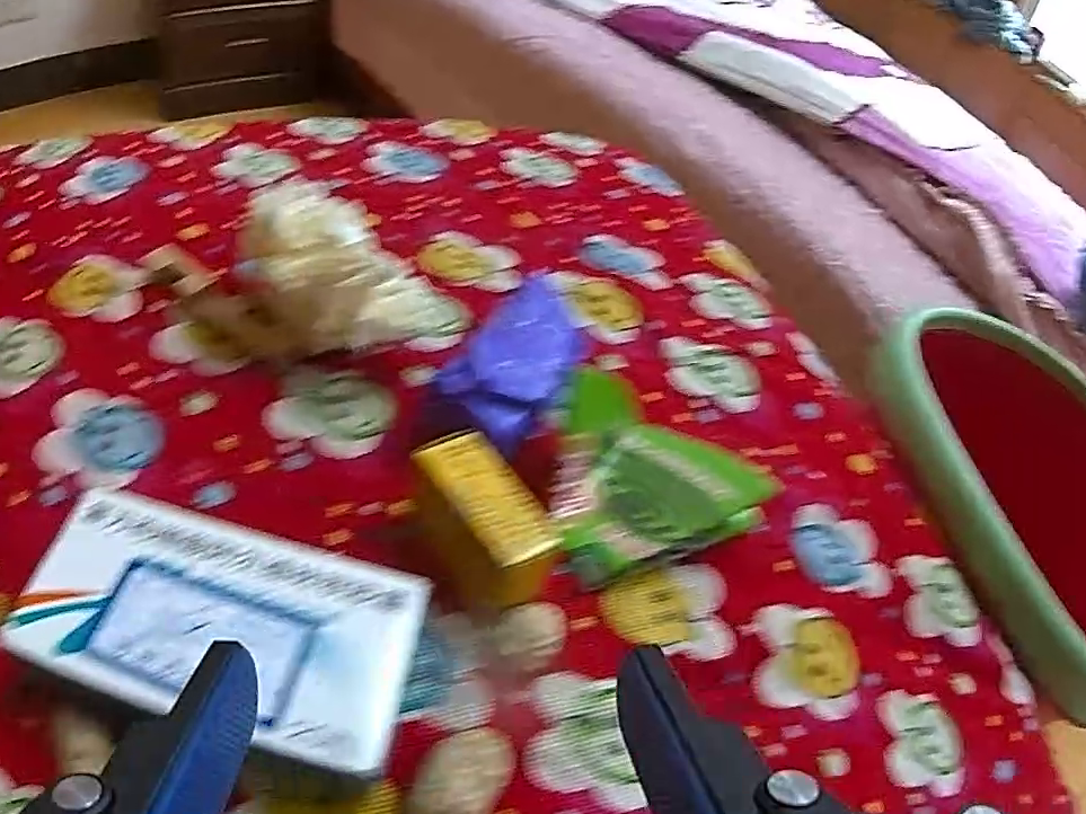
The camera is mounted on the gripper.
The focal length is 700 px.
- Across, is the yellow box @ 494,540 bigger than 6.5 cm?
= nope
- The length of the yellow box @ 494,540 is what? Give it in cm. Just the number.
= 4.5
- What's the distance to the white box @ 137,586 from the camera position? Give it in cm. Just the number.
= 14.3
